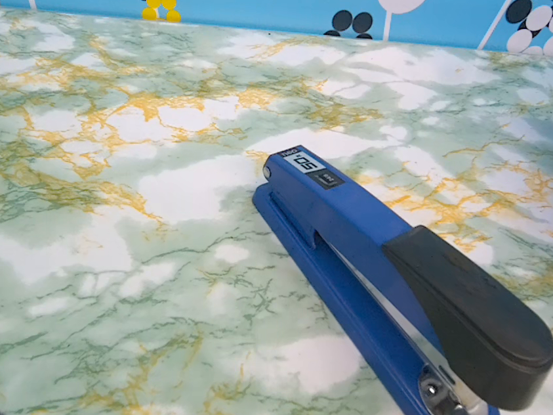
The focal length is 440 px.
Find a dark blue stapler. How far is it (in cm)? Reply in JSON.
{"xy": [457, 346], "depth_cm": 16.0}
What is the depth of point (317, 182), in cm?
21.7
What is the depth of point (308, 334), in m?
0.21
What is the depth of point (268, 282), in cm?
22.5
